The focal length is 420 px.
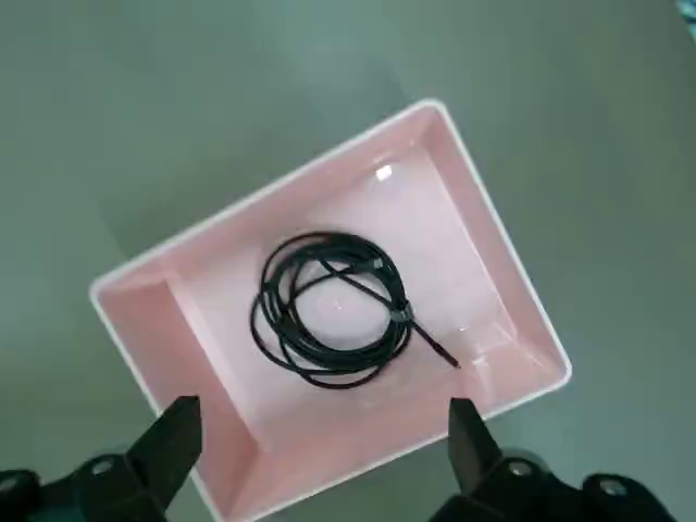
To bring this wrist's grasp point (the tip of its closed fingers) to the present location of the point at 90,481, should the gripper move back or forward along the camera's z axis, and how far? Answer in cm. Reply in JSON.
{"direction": "back", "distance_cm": 6.5}

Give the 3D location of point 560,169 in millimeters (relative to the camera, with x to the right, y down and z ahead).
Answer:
(200, -93, 399)

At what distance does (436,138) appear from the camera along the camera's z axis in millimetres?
355

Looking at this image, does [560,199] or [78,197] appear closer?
[560,199]

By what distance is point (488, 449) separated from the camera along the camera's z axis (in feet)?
0.348

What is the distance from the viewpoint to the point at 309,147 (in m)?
0.417

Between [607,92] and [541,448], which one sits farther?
[541,448]

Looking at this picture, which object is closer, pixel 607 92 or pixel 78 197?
pixel 607 92

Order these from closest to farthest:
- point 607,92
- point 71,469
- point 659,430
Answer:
point 607,92
point 659,430
point 71,469

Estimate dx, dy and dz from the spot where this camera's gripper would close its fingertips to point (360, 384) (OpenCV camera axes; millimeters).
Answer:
(19, 71, 281)

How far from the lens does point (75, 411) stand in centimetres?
47.0

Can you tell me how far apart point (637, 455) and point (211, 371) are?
1.466 ft

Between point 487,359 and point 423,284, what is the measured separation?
0.097 m

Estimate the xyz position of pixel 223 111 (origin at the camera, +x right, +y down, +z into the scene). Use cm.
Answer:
(-12.6, -15.5, 41.9)

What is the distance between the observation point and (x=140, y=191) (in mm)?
436

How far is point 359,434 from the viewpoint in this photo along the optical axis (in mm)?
409

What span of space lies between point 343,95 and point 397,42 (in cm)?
7.0

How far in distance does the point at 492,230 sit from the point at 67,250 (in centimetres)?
43.1

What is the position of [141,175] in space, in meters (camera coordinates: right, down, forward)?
(-0.215, -0.095, 0.434)

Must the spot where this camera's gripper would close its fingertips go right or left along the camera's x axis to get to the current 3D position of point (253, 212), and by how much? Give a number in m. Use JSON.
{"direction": "left", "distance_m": 0.072}

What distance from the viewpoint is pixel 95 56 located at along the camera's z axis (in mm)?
424

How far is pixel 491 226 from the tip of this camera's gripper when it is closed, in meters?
0.231

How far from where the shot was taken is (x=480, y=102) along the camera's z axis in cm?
39.8

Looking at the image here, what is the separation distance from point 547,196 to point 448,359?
186 mm

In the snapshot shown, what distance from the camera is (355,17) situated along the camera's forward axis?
399mm

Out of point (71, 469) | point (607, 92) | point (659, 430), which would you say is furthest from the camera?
point (71, 469)

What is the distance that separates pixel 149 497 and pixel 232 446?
379mm
